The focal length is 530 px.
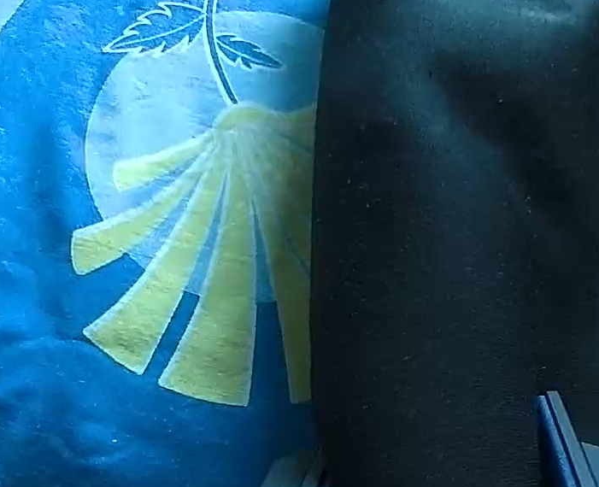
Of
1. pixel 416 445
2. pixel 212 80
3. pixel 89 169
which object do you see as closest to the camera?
pixel 416 445

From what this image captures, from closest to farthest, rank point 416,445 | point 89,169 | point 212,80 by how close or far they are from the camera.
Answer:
point 416,445
point 89,169
point 212,80

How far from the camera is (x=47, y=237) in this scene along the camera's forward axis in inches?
5.10

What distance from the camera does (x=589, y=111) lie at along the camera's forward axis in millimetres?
138

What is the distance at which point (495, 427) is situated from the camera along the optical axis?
9.0 centimetres

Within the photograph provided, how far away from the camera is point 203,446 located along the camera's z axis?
0.119 metres

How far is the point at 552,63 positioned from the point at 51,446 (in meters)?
0.173

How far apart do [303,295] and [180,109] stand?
0.222 ft

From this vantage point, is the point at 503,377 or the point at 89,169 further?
the point at 89,169

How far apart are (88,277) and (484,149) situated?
105 millimetres

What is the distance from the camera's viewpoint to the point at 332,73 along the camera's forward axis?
0.122 m

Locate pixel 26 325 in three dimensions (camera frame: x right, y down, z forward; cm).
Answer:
(-7.1, 1.9, 12.0)

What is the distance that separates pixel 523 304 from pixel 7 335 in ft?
0.417

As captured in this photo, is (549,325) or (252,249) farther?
(252,249)

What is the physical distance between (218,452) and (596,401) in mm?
99

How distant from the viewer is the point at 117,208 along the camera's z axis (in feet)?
0.450

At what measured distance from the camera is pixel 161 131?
0.150 meters

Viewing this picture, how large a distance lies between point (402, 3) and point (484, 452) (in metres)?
0.113

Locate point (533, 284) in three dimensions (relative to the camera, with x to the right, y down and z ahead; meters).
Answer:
(0.056, 0.010, 0.118)

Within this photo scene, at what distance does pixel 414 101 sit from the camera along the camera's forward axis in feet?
0.383

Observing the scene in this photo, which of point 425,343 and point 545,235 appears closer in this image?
point 425,343

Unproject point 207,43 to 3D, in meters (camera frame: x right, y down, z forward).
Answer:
(-0.034, -0.066, 0.168)

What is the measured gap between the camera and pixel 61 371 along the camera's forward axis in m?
0.118
